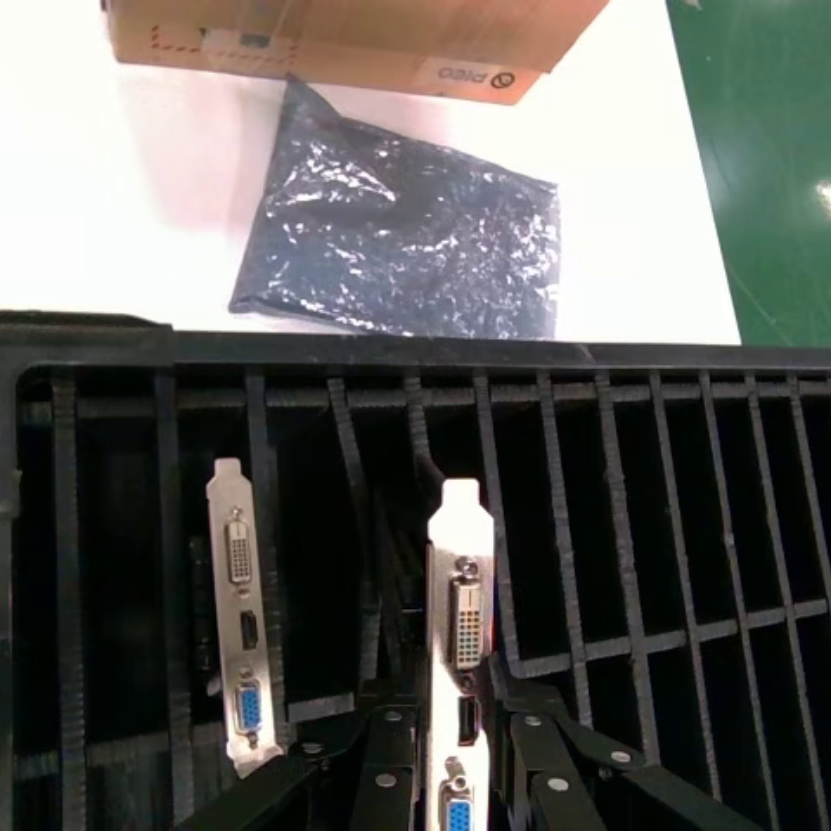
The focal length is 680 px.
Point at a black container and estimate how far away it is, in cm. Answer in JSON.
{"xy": [733, 549], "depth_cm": 40.0}
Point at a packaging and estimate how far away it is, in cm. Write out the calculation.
Pixel: (478, 51)
Edges: (116, 51), (565, 51)
Size in pixels = 565 − 116 = 449 px
True size ≈ 30.4 cm
Depth = focal length × true size / size in pixels = 680 × 30.4 / 449 = 46.0 cm
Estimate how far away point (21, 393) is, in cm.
25.6
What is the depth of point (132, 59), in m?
0.435
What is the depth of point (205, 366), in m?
0.285
